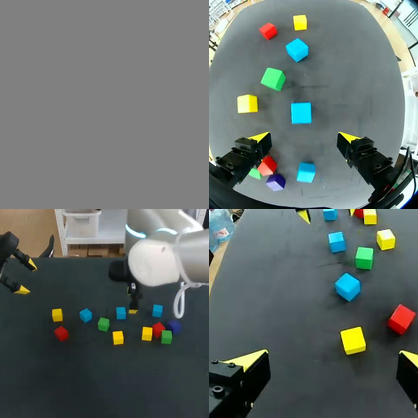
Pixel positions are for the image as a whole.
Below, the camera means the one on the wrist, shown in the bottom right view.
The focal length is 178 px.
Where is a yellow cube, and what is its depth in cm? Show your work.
Location: (352, 339)
Edges: (342, 343), (364, 338)
Apparent span = sqrt((364 - 342)^2 + (343 - 338)^2) = 23 px
Physical span: about 3.1 cm
Depth = focal length * physical span / apparent span = 178 * 3.1 / 23 = 24.0 cm
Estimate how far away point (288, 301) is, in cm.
33.0
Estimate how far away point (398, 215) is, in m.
0.43
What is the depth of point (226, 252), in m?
0.46
